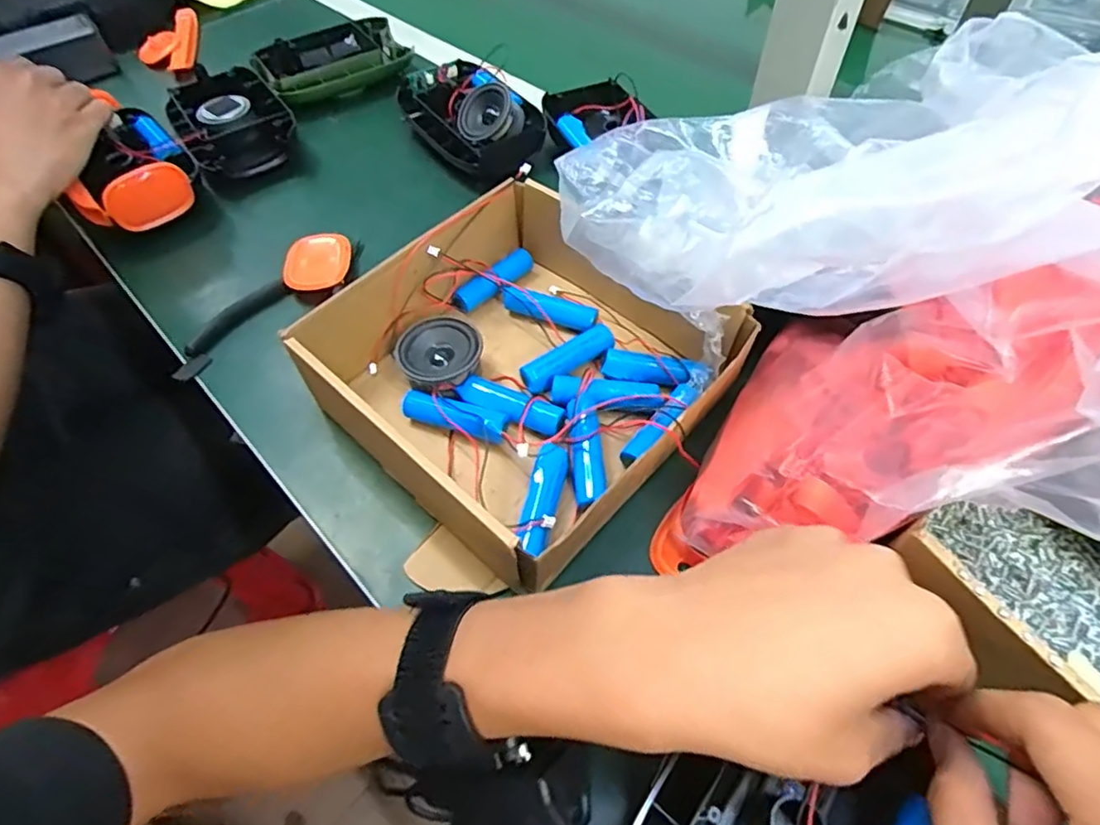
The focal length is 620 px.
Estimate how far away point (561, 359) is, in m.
0.398
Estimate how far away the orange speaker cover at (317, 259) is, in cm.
48.0
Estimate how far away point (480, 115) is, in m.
0.545
